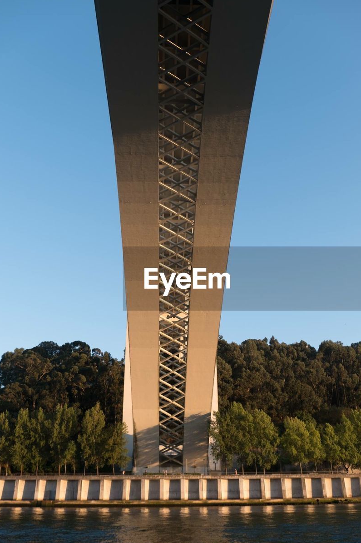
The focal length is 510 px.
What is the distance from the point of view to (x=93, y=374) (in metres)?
67.0

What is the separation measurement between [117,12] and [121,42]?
140 centimetres

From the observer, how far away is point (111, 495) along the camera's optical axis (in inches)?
1603

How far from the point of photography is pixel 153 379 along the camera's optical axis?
41.3 meters

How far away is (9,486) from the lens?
137 feet

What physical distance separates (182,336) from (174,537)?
19.1 metres

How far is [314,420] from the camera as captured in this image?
5117 cm

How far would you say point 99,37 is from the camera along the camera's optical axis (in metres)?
18.3

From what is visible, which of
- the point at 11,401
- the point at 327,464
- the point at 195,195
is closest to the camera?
the point at 195,195

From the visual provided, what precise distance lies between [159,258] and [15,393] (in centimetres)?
3915

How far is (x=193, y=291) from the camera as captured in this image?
34.9 m

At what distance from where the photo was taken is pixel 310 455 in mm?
45649

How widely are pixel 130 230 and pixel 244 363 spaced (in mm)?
43889

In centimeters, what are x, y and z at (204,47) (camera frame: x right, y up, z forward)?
(98, 929, 2138)

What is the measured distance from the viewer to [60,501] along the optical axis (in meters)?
39.9

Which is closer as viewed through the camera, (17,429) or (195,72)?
(195,72)

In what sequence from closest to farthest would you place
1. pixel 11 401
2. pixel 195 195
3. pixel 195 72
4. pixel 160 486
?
pixel 195 72
pixel 195 195
pixel 160 486
pixel 11 401

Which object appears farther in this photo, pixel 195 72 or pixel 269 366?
pixel 269 366

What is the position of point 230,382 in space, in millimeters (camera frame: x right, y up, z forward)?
(6346, -14110, 64937)

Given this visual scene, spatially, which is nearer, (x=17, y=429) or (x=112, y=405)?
(x=17, y=429)

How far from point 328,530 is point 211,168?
58.3 feet

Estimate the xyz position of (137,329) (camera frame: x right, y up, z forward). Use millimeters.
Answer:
(-3131, -4249, 37543)

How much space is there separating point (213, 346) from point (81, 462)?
18383 millimetres
